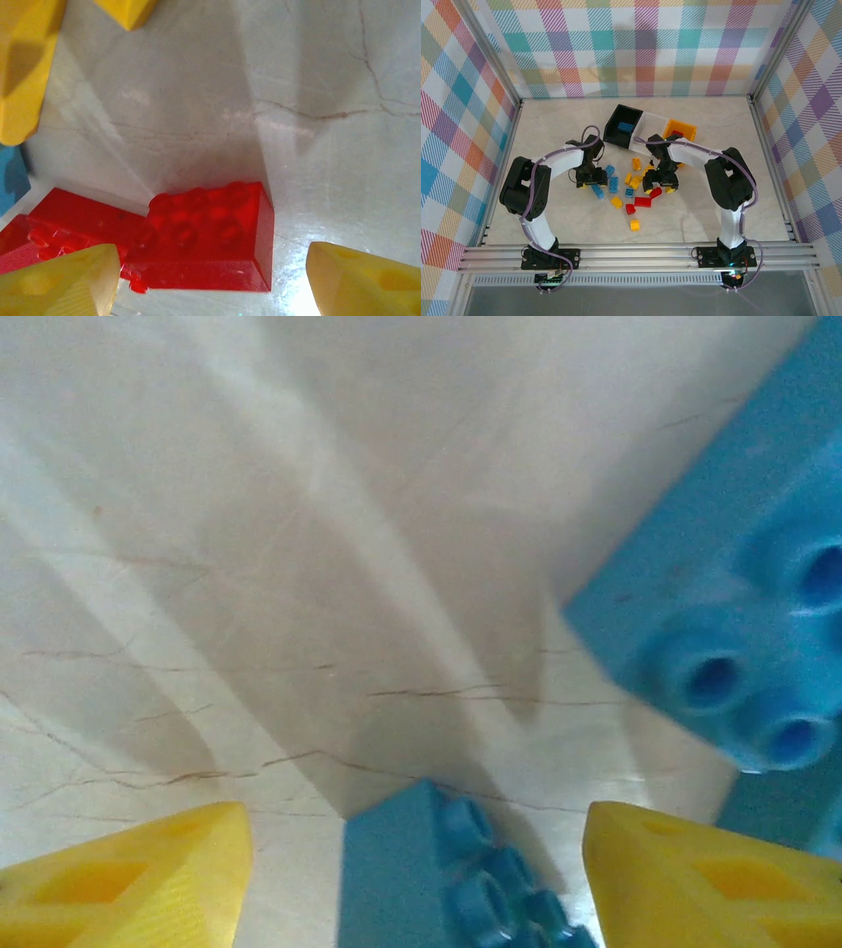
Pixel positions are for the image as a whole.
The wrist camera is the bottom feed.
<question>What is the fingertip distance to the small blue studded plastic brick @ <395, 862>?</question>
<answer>10 mm</answer>
